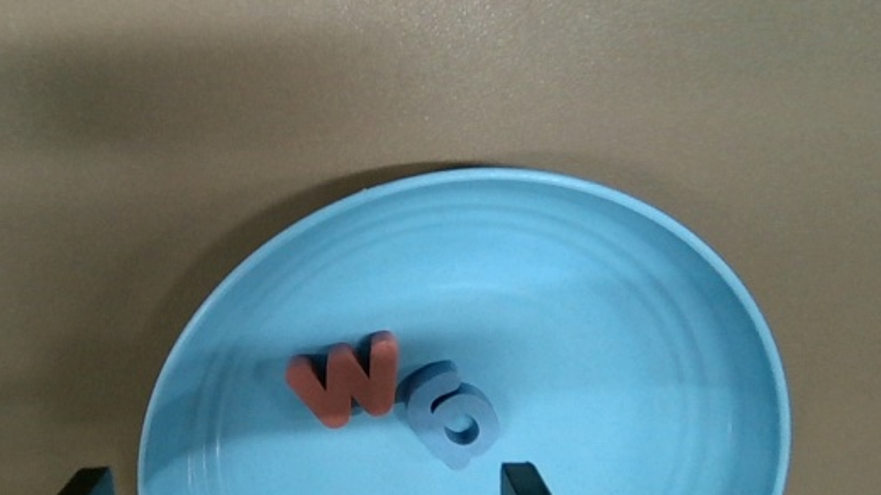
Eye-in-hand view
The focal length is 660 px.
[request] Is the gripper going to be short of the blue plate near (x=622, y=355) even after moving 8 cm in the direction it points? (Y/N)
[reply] N
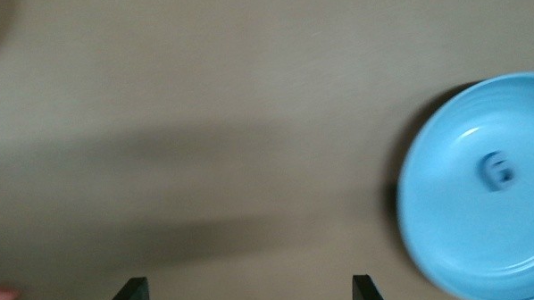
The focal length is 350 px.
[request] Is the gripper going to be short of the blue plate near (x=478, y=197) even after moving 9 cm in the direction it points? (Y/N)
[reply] Y
